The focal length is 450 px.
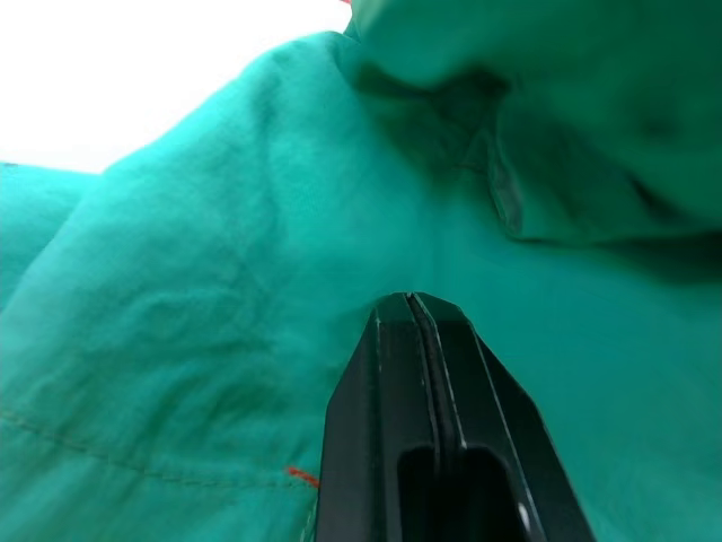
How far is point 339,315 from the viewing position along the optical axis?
0.092m

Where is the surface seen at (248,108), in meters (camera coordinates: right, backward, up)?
(-0.025, -0.098, 0.036)

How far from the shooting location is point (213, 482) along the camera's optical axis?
71 mm

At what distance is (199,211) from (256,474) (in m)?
0.047

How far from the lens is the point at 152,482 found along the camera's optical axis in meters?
0.067

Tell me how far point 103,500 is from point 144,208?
0.150 feet

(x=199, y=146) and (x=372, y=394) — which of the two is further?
(x=199, y=146)

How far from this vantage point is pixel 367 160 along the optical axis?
0.346 feet

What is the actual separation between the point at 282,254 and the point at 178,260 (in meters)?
0.021

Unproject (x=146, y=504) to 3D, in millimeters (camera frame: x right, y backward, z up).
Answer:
(-32, -66, -35)

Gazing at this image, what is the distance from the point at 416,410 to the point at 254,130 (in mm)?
69

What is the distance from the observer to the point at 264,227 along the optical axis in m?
0.090

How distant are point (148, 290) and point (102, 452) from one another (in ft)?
0.082

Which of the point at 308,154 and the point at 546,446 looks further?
the point at 308,154

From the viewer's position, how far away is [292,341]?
8.6cm

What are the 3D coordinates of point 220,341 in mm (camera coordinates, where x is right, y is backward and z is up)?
(-24, -78, -13)

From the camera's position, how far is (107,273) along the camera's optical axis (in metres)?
0.069

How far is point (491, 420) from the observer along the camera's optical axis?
2.38 inches

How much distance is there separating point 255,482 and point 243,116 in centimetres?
7.3

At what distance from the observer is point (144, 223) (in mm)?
74

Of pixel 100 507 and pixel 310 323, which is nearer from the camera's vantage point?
pixel 100 507
